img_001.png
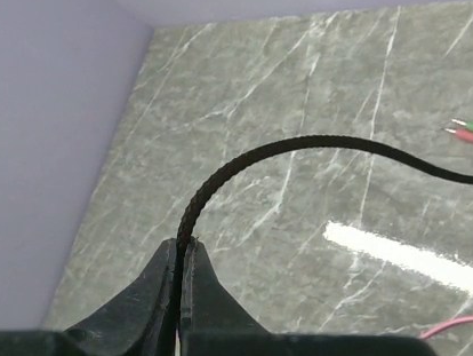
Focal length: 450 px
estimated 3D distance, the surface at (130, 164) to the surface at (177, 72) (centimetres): 18.9
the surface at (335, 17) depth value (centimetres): 59.4
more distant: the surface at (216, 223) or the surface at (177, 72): surface at (177, 72)
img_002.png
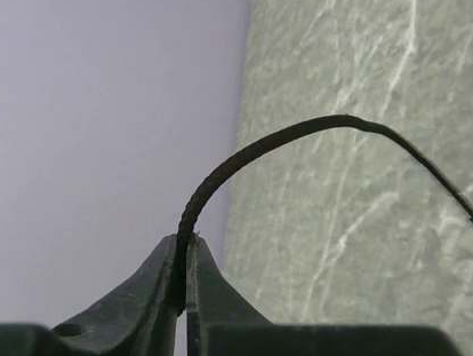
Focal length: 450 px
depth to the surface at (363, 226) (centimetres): 43.7
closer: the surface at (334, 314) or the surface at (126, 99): surface at (334, 314)
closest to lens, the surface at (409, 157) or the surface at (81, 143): surface at (409, 157)
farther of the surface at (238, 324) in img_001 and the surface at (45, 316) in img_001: surface at (45, 316) in img_001
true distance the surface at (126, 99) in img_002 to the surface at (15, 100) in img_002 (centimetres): 19.0
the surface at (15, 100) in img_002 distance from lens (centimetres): 74.8
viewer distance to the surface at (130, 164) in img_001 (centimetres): 83.0
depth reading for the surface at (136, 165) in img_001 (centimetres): 81.6
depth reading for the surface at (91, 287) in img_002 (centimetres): 76.4
